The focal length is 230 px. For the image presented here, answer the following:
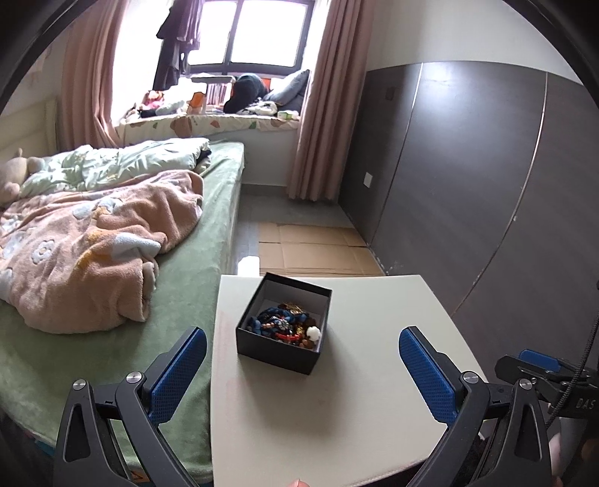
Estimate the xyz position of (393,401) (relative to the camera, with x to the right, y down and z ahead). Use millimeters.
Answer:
(125, 191, 251)

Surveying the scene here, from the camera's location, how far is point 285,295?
0.35 metres

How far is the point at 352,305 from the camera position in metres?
0.39

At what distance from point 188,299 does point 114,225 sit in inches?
8.76

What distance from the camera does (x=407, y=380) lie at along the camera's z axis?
279 millimetres

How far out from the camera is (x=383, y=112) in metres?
1.15

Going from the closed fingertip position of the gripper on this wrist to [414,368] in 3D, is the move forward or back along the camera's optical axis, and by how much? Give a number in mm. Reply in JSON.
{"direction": "back", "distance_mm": 44}

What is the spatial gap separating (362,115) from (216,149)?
1055 mm

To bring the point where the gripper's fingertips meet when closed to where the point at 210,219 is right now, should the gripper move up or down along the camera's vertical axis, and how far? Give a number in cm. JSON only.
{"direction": "up", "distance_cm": 14.0}

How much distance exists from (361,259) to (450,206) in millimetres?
627

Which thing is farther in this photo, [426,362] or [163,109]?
[163,109]

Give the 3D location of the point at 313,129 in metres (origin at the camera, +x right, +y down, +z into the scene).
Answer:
(0.082, -0.903, 1.411)

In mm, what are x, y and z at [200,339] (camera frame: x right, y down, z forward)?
(-48, 38, 98)

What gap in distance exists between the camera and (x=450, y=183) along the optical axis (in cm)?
74.1

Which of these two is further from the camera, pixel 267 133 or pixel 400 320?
pixel 267 133

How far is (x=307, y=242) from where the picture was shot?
53.15 inches

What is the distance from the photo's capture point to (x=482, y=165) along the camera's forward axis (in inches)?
22.34

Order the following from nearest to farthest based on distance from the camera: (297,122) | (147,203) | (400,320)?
1. (400,320)
2. (147,203)
3. (297,122)

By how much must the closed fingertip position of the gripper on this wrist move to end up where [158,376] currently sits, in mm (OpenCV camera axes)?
(-52, 8, -66)

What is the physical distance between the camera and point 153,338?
0.871 ft

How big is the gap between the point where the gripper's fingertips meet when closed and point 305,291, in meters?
0.21

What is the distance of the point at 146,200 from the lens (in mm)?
418

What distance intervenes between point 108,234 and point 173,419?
288 mm

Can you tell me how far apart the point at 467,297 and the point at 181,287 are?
0.86m

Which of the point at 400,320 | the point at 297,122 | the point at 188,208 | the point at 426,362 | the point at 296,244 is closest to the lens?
the point at 426,362

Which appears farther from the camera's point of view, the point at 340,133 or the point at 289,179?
the point at 289,179

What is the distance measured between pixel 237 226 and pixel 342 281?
1.09 meters
